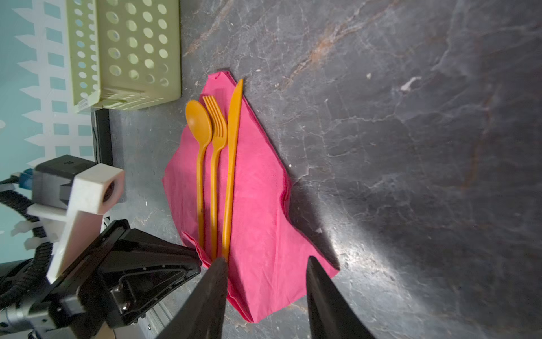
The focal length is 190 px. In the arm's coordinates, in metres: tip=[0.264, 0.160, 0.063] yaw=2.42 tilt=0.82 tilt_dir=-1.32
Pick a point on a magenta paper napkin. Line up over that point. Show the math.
Magenta paper napkin: at (261, 205)
Spot straight below the gripper: (307, 239)
Error right in the picture ≈ -0.043 m
Error up in the picture ≈ 0.014 m
Picture right, in the arm's axes = (cos(yaw), sin(yaw)) = (cos(2.42), sin(2.42)) = (-0.751, 0.661)
Picture up, in the arm's axes = (-sin(yaw), cos(yaw)) = (-0.661, -0.751)
Move = error right · picture right + error up · picture up = -0.043 · (-0.751, 0.661) + 0.014 · (-0.661, -0.751) = (0.023, -0.039) m
New position = tip + move = (0.264, 0.160) + (0.023, -0.039) = (0.287, 0.121) m
Distance to move = √(0.023² + (-0.039)²) = 0.045 m
Lined up before moving (within 0.02 m)? 0.045 ≥ 0.02, so no
